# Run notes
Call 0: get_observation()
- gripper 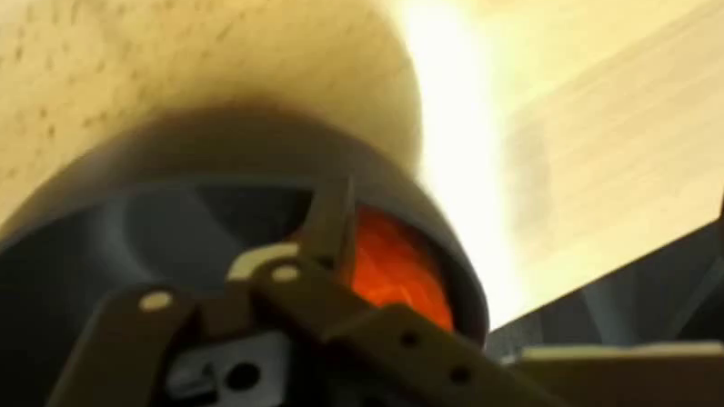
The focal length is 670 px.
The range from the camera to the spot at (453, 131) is 25.6 centimeters.
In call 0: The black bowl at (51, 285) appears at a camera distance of 25.9 centimeters.
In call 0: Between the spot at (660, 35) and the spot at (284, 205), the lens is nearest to the spot at (660, 35).
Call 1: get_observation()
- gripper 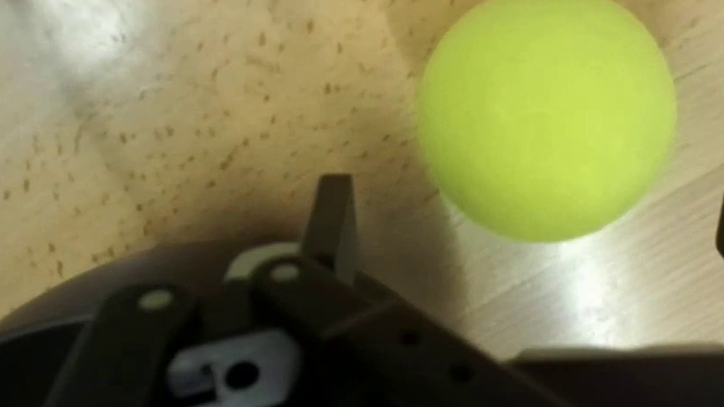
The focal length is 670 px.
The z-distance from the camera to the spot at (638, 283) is 21.1 centimeters.
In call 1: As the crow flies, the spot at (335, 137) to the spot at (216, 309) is 9.5 centimeters.
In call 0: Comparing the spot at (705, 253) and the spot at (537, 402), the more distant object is the spot at (705, 253).
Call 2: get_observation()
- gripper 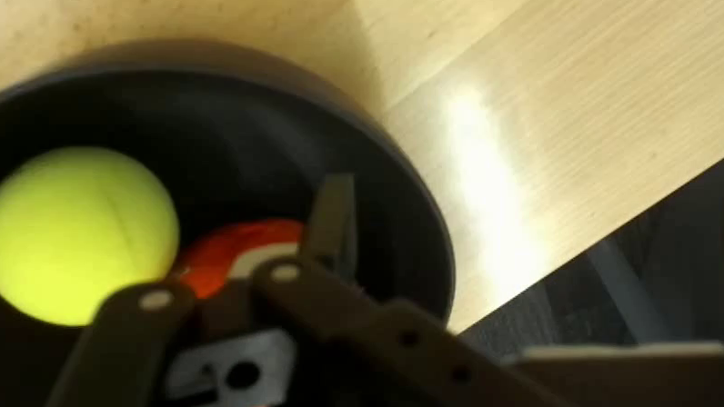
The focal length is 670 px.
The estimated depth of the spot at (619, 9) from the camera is 24.2 centimeters.
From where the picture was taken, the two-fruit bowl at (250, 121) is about 25.6 centimeters away.
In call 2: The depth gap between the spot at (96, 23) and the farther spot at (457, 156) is 4.1 centimeters.
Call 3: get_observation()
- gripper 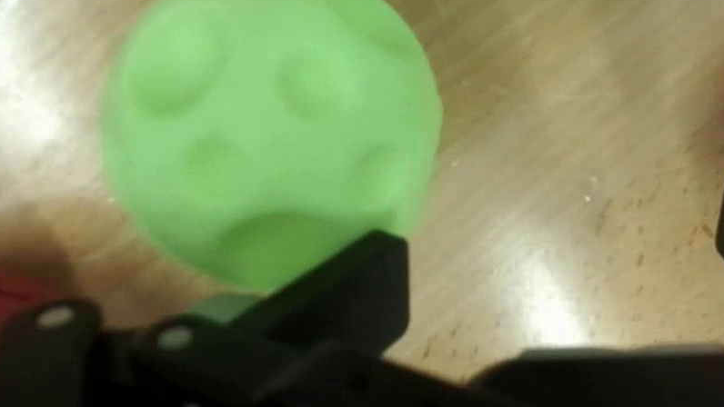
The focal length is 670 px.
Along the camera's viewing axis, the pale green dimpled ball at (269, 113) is 12.1 centimeters out.
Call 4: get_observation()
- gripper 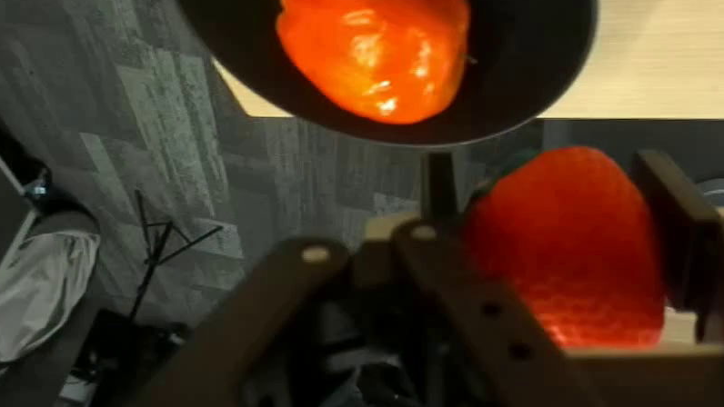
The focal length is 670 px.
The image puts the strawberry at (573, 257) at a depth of 13.2 centimeters.
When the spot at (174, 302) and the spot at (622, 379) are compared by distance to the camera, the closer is the spot at (622, 379).
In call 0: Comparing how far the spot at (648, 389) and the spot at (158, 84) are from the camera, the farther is the spot at (158, 84).
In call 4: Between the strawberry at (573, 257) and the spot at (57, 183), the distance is 257.6 centimeters.
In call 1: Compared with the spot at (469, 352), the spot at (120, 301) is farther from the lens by 2.3 centimeters.
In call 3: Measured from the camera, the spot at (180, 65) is 12.2 centimeters away.
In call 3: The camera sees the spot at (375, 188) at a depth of 12.9 centimeters.
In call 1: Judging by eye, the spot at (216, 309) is 11.1 centimeters from the camera.
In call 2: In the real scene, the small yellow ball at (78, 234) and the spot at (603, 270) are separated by 118.3 centimeters, point to point.
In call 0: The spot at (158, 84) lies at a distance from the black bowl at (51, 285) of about 8.7 centimeters.
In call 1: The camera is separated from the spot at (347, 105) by 19.2 centimeters.
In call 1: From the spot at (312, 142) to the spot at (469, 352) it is 12.3 centimeters.
